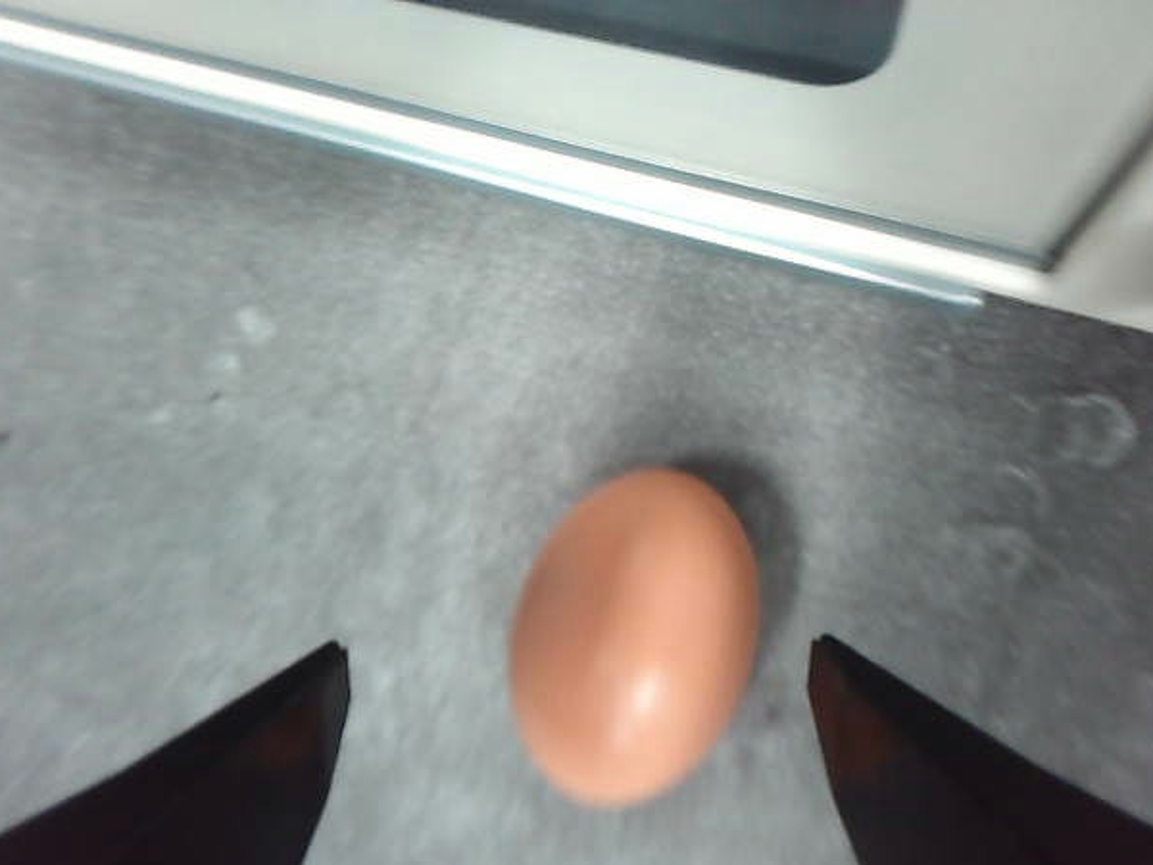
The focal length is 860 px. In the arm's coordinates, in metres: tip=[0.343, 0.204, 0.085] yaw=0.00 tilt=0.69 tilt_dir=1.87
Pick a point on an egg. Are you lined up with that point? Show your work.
Egg: at (637, 633)
Spot straight below the gripper: (615, 673)
Offset right in the picture ≈ 0.004 m
Offset up in the picture ≈ 0.007 m
Picture right, in the arm's axes = (cos(yaw), sin(yaw)) = (cos(0.00), sin(0.00)) = (1.000, 0.000)
Picture up, in the arm's axes = (-sin(yaw), cos(yaw)) = (0.000, 1.000)
Move = offset right × picture right + offset up × picture up = 0.004 × (1.000, 0.000) + 0.007 × (0.000, 1.000) = (0.004, 0.007) m
Goal = tip + move = (0.343, 0.204) + (0.004, 0.007) = (0.347, 0.211) m
Distance to move = √(0.004² + 0.007²) = 0.008 m
Lined up (within 0.02 m)? 0.008 < 0.02, so yes
